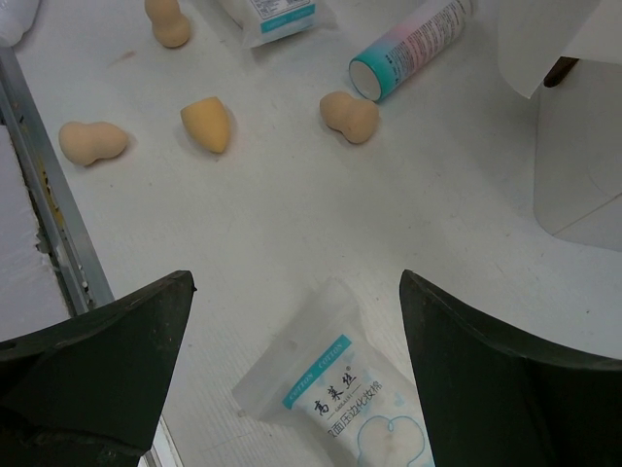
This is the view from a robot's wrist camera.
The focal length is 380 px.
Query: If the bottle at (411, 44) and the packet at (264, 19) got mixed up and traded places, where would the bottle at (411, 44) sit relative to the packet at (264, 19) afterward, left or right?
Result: left
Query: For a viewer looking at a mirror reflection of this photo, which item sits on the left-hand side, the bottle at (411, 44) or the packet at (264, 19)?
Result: the bottle
